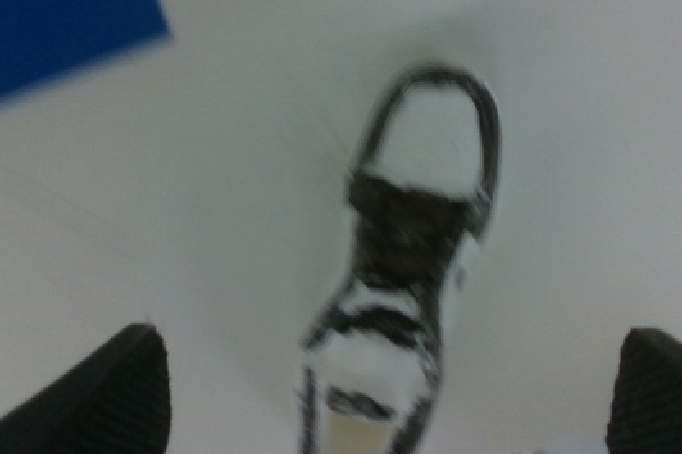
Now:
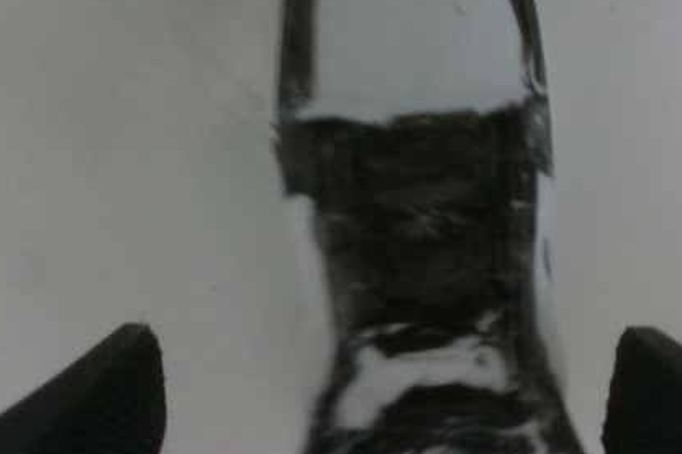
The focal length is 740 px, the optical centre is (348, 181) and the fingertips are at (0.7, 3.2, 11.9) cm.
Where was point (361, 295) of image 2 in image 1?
[365, 259]
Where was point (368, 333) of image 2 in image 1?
[362, 274]
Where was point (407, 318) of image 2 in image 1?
[381, 274]
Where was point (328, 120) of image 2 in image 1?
[380, 180]
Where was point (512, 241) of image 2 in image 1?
[440, 257]
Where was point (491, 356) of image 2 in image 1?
[412, 302]
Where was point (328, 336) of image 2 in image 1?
[346, 273]
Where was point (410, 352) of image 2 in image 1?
[378, 289]
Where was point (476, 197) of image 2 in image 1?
[431, 232]
